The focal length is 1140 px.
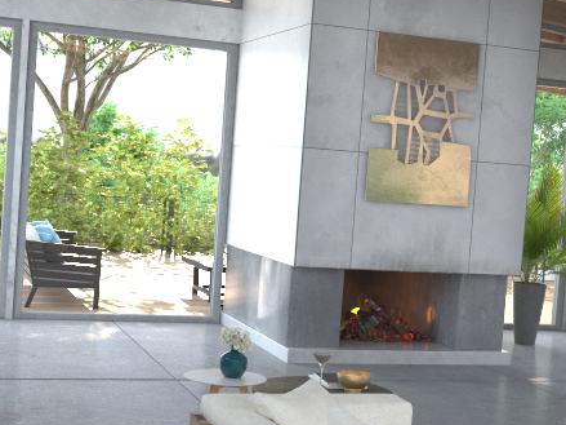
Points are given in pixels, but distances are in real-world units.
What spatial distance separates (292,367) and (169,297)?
241 cm

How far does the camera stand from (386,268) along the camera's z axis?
30.5ft

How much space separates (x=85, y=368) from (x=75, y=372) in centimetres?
17

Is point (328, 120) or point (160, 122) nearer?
point (328, 120)

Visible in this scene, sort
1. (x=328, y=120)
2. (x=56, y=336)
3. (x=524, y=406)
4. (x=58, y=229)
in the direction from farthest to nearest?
(x=58, y=229) → (x=56, y=336) → (x=328, y=120) → (x=524, y=406)

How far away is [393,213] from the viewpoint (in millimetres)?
9276

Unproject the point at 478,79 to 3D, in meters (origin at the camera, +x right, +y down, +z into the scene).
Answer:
(1.63, -1.10, 9.44)

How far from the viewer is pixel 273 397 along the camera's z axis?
15.7 feet

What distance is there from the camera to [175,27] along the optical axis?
10764mm

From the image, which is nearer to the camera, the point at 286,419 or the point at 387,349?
the point at 286,419

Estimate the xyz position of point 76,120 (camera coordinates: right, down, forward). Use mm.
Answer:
(-1880, -835, 10599)

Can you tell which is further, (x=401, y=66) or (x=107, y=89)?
(x=107, y=89)

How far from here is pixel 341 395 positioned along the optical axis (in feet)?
17.2

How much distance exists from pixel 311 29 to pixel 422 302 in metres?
2.84

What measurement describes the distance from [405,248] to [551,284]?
3.48 meters

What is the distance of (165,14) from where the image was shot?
10.7 m

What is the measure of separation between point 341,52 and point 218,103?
87.5 inches

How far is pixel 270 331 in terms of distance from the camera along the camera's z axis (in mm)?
9628

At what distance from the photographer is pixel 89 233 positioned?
10.7m

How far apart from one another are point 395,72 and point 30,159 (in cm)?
349

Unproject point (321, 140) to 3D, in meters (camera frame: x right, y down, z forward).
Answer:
(0.31, -0.57, 9.05)

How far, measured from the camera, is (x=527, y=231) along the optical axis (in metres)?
10.9

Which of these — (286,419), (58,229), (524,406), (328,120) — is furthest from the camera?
(58,229)
